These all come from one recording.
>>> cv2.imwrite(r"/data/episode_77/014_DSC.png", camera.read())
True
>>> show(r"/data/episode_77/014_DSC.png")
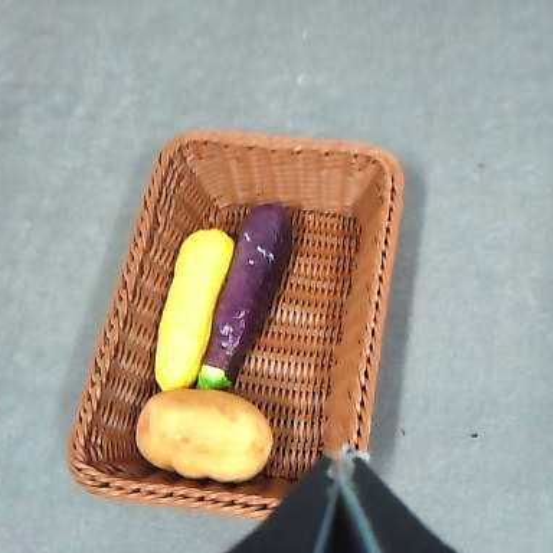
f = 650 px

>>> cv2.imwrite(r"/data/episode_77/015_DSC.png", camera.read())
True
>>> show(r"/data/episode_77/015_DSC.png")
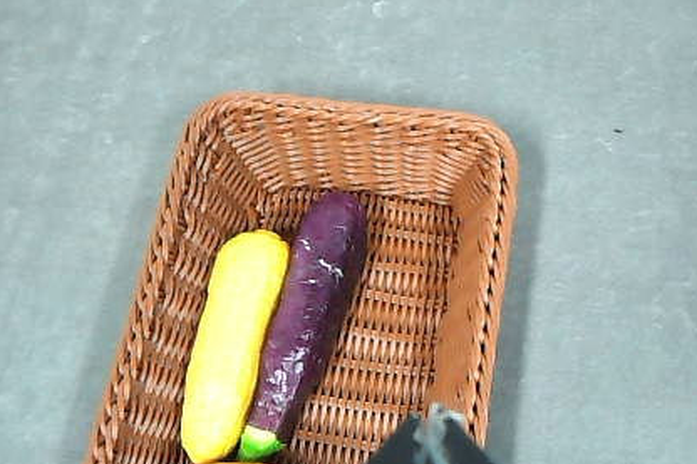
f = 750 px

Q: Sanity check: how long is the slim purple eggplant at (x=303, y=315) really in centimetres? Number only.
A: 14.3
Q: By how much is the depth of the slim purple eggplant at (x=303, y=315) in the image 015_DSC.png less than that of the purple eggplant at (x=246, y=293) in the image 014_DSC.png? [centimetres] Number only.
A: 6.9
